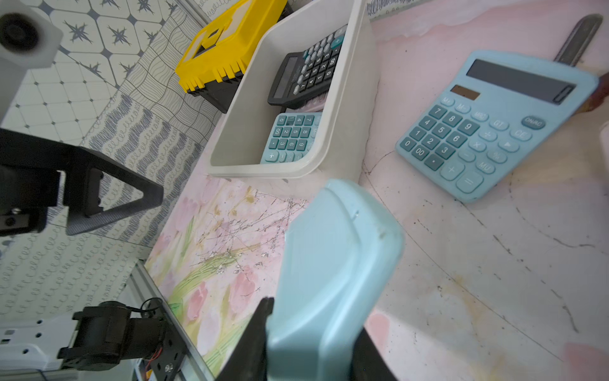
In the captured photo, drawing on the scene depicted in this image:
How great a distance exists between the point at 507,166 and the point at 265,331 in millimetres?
274

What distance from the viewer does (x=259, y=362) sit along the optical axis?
6.4 cm

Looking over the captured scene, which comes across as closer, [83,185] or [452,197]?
[83,185]

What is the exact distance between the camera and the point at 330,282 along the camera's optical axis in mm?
64

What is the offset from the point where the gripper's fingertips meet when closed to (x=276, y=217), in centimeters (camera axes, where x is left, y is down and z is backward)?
(4.7, 0.5, -30.8)

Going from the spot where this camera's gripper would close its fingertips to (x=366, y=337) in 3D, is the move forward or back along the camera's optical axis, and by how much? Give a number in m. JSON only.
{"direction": "back", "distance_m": 0.026}

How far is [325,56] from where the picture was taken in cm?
33.5

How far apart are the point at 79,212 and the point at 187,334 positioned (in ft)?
1.143

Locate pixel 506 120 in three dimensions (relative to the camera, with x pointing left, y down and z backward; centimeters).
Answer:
(-22.1, -6.6, -23.0)

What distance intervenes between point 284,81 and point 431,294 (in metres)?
0.370

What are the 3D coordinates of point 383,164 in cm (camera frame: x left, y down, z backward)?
(-12.4, -3.0, -32.0)

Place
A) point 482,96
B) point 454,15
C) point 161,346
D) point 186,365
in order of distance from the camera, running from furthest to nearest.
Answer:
point 161,346
point 186,365
point 454,15
point 482,96

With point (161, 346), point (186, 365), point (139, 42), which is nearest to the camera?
point (186, 365)

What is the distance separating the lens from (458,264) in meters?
0.224

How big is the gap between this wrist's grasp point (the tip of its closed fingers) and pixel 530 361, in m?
0.218

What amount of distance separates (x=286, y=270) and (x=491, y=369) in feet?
0.731

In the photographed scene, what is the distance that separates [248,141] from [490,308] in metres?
0.371

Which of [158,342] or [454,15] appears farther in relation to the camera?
[158,342]

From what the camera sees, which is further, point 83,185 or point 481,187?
point 481,187

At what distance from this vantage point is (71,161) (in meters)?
0.171

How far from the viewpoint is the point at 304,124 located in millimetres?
330

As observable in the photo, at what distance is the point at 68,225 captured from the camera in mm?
170

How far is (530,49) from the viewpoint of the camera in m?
0.267

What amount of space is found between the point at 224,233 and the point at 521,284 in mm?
466

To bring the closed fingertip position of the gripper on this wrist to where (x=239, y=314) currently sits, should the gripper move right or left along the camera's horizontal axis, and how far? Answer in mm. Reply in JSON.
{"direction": "left", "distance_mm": 106}

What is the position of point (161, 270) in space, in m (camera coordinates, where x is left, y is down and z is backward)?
(0.370, 0.209, -0.565)

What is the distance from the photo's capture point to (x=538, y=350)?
0.174 m
